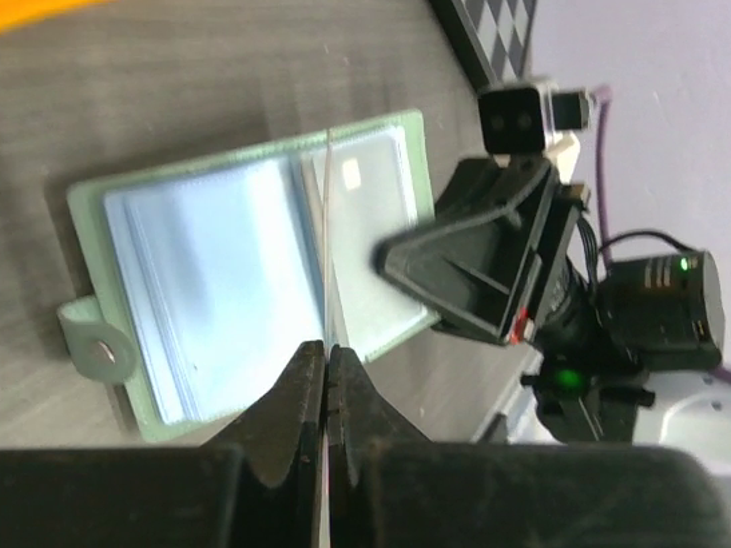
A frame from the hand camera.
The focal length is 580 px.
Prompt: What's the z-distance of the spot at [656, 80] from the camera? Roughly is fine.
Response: 653 mm

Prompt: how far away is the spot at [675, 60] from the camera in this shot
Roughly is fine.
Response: 640 mm

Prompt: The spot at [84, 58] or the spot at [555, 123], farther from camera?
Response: the spot at [555, 123]

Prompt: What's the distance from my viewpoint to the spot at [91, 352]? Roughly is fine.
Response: 190 mm

